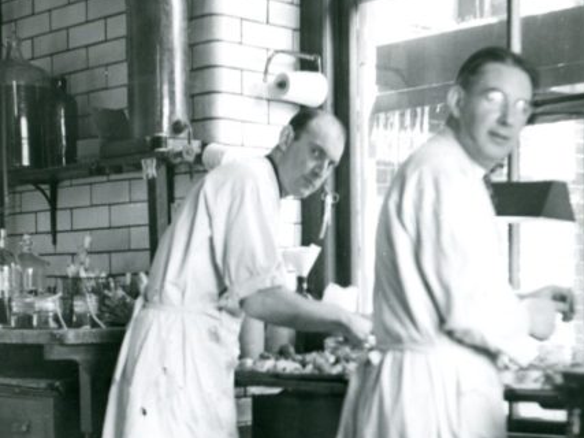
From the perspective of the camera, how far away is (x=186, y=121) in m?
3.80

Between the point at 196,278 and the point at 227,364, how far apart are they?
28cm

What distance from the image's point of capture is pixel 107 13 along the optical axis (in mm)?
4406

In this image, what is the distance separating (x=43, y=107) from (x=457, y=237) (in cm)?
259

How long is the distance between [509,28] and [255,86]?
0.98 meters

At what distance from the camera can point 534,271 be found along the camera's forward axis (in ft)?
11.5

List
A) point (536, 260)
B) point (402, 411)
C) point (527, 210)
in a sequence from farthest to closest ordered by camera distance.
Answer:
1. point (536, 260)
2. point (527, 210)
3. point (402, 411)

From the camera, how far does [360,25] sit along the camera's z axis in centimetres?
414

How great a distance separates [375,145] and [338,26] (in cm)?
48

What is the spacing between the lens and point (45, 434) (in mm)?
3479

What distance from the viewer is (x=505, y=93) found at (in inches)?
93.9

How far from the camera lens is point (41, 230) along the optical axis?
4.70m

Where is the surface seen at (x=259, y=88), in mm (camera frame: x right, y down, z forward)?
(-121, -481, 4008)

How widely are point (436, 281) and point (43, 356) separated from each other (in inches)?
68.6

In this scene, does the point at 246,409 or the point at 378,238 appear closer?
the point at 378,238

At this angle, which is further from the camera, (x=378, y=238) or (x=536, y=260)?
(x=536, y=260)

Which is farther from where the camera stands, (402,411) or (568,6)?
(568,6)

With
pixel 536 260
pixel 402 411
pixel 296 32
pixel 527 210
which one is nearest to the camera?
pixel 402 411

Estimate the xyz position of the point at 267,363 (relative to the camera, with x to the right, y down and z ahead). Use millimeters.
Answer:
(-77, 451, 3412)

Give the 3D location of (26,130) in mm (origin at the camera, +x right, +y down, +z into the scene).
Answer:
(-1076, -358, 4398)

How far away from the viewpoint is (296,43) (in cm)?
421

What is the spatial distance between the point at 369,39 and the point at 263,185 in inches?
51.8

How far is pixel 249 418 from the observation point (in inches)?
156
